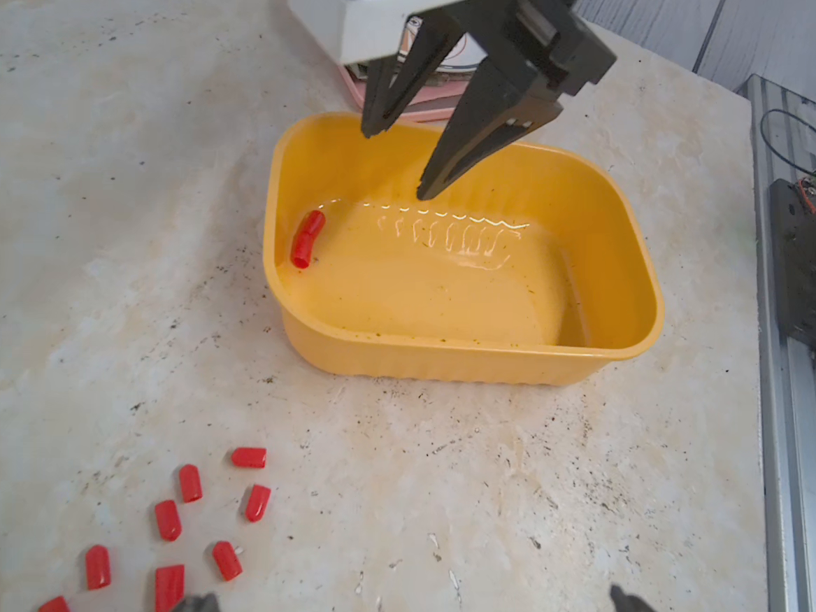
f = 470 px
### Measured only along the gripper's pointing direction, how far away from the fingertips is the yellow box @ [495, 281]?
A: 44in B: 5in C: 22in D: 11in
D

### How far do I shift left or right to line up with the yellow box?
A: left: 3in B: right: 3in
B

